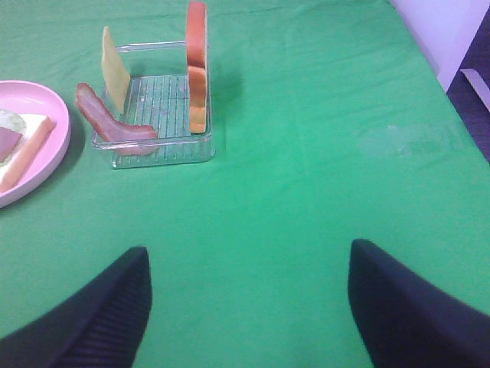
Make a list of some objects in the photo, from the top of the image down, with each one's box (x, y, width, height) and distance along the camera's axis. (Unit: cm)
1. peach rectangular bar: [186, 2, 21, 131], 41.0 cm
2. gray wire dish rack: [92, 41, 123, 128], 52.9 cm
3. pink plate: [0, 80, 70, 128], 52.1 cm
4. peach rectangular bar: [0, 117, 54, 75], 45.8 cm

